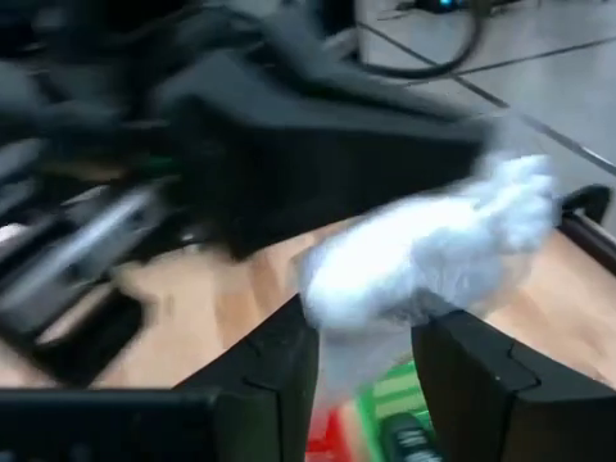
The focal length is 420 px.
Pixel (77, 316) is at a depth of 12 centimeters.
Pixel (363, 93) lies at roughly 12 centimeters from the camera.
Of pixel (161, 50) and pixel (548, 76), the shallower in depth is pixel (161, 50).
